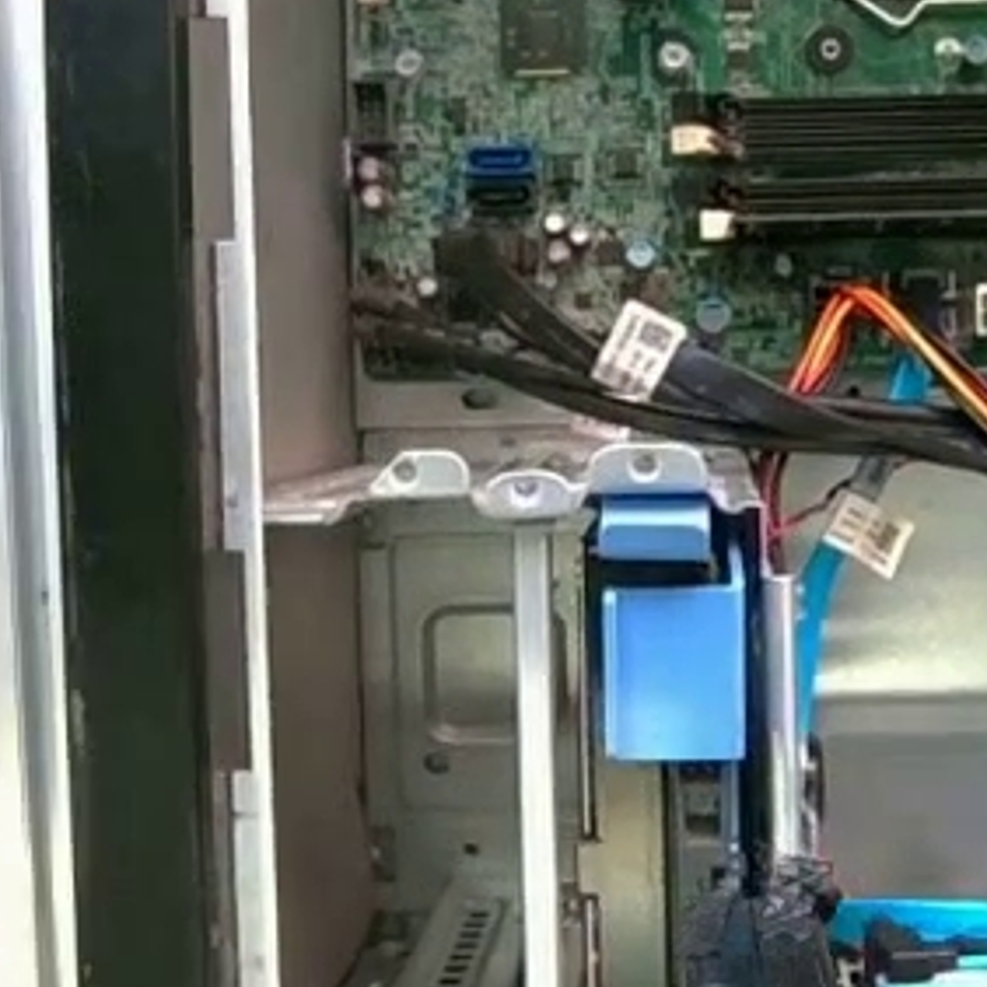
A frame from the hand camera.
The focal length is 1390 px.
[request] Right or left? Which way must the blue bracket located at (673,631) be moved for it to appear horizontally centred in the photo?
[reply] left
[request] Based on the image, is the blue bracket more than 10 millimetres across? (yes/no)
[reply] yes
